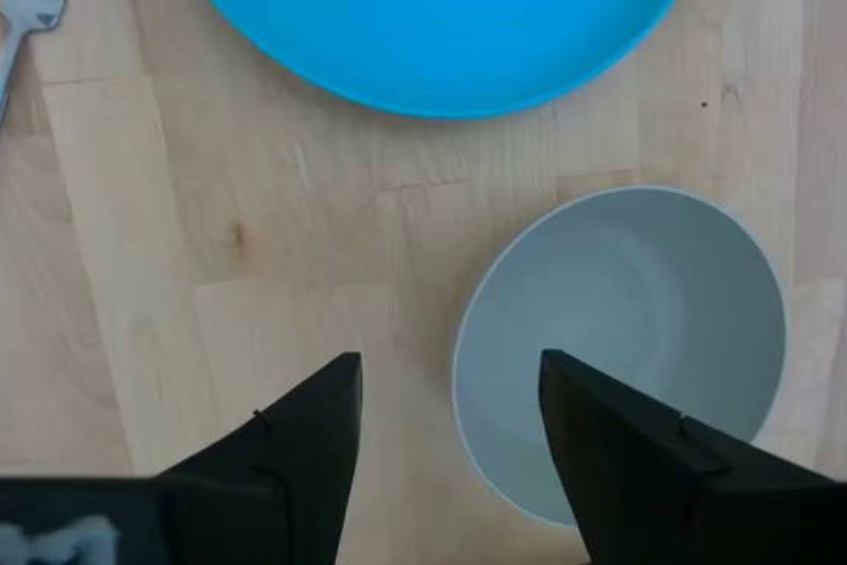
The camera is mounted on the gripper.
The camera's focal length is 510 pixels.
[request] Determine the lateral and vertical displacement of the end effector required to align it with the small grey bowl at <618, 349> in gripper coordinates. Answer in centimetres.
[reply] 10.6cm right, then 7.2cm down.
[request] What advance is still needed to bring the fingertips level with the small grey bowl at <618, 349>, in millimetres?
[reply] Approximately 147mm.
